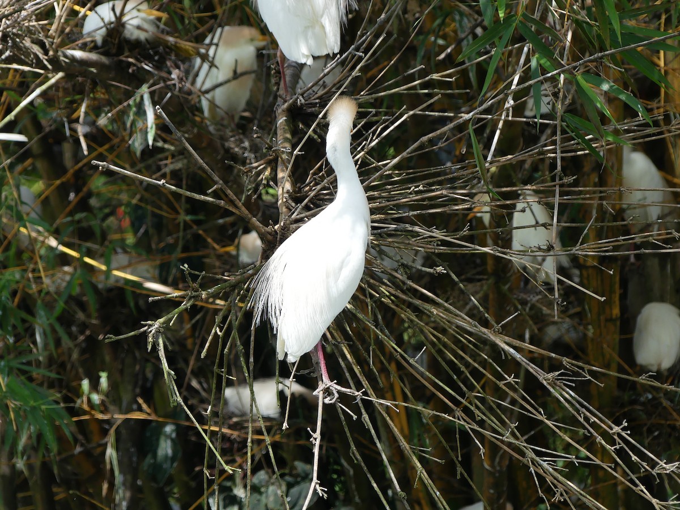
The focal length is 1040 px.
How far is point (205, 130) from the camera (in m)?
2.337
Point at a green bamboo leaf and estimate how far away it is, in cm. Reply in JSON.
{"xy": [497, 55], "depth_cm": 161.9}
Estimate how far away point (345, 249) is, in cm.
155.1
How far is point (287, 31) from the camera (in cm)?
197.5
